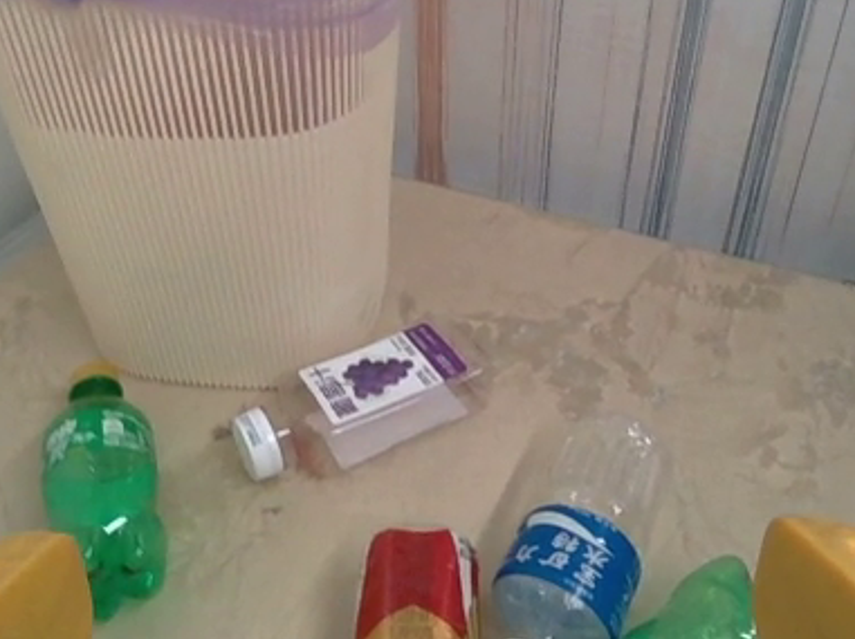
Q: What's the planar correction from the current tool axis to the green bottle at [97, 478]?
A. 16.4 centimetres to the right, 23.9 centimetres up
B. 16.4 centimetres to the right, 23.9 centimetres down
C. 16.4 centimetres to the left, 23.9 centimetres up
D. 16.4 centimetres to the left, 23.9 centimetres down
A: D
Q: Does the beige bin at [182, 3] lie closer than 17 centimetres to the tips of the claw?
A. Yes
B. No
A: B
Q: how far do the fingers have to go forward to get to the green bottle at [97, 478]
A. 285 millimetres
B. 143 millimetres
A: A
